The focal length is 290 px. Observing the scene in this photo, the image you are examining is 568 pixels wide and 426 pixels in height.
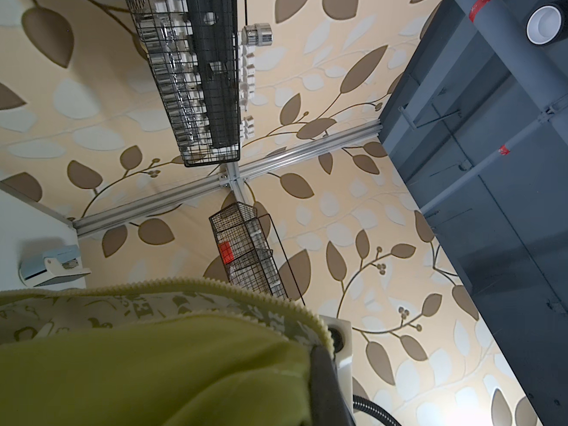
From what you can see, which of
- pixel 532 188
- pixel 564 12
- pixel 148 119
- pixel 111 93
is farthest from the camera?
pixel 532 188

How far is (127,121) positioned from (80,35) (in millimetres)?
173

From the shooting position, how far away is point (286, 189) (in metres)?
0.906

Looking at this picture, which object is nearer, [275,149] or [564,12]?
[275,149]

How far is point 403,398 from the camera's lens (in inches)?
28.84

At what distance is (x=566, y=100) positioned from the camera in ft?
4.320

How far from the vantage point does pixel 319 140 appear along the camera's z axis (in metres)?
0.939

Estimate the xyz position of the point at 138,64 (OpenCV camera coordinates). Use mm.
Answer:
(-235, -228, 487)

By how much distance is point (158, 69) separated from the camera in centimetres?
31.8

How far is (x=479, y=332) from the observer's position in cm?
79.4

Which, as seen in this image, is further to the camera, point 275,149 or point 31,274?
point 275,149

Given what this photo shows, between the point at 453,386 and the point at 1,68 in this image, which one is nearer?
the point at 1,68

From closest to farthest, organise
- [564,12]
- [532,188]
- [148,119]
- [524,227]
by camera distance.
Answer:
[148,119] < [564,12] < [532,188] < [524,227]

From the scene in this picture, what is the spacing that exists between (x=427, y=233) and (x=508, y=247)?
8.791 feet

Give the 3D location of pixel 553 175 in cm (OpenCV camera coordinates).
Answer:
(227.9, -30.1, 222.2)

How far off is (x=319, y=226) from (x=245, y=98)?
0.538 meters

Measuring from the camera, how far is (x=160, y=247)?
83.5cm

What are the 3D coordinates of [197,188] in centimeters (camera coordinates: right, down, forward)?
(-25.0, -6.8, 86.8)

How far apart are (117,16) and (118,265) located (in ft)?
1.940

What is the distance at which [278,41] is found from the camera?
54.3cm

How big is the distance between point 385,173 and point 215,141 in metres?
0.677

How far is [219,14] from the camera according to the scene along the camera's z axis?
28.7cm

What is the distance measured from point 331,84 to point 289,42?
0.197 metres
